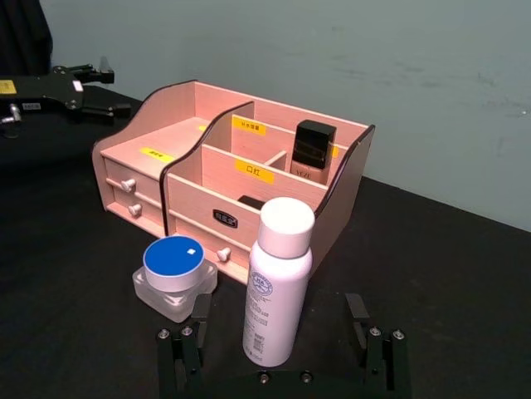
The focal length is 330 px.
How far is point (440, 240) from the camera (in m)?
0.430
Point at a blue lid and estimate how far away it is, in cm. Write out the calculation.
Position in the image: (176, 255)
Opposite edges: (143, 256), (203, 256)
Size in pixels = 203 - 143 = 60 px
Real size ≈ 5.3 cm
Distance = focal length × real size / size in pixels = 330 × 5.3 / 60 = 29.1 cm
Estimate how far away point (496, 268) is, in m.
0.393
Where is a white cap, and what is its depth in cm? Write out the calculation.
Position in the image: (286, 218)
Opposite edges: (279, 257), (291, 198)
Size in pixels = √((291 - 279)² + (257 - 198)²) = 60 px
Real size ≈ 4.0 cm
Distance = focal length × real size / size in pixels = 330 × 4.0 / 60 = 22.0 cm
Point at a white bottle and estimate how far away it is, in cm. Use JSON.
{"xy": [280, 253], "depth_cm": 20.4}
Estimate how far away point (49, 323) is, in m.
0.284
